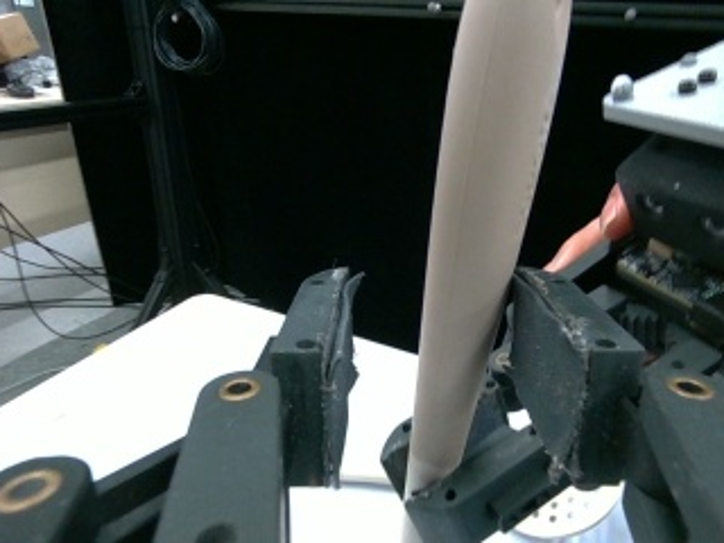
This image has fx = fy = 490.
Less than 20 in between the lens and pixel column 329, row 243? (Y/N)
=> N
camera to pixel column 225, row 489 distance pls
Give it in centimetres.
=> 5.2
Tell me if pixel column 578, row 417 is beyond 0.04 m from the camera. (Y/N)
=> Y
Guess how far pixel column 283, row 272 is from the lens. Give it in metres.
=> 1.485
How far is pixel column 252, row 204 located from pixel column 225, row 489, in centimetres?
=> 143.0
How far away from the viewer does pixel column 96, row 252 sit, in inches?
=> 68.1
